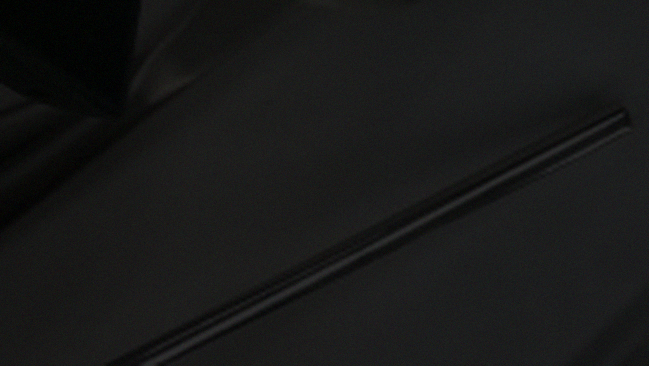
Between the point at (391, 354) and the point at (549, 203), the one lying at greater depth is the point at (391, 354).
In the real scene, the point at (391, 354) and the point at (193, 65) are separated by 96 mm, point to point.
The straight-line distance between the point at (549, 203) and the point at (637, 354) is 54 mm.
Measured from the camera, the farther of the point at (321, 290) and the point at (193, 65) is the point at (321, 290).
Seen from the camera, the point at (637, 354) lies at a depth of 193 mm.
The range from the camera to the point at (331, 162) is 182 mm.
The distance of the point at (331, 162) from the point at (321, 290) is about 38 mm.
